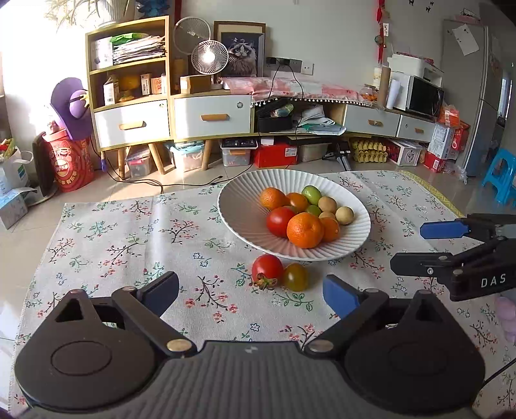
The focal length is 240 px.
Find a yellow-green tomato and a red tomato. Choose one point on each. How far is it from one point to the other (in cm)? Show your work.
Yellow-green tomato: at (296, 276), depth ≈ 24.3 cm
Red tomato: at (280, 221), depth ≈ 28.8 cm
Gap across the image ≈ 5.9 cm
Depth gap = 28.8 - 24.3 = 4.5 cm
Distance = √(gap across the image² + depth gap²) = √(5.9² + 4.5²) = 7.4 cm
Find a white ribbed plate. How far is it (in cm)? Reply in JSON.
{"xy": [239, 206], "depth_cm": 32.2}
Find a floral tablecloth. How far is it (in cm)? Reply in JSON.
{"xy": [129, 245], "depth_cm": 29.0}
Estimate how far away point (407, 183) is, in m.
0.47
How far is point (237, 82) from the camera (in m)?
1.00
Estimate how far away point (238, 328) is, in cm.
21.4
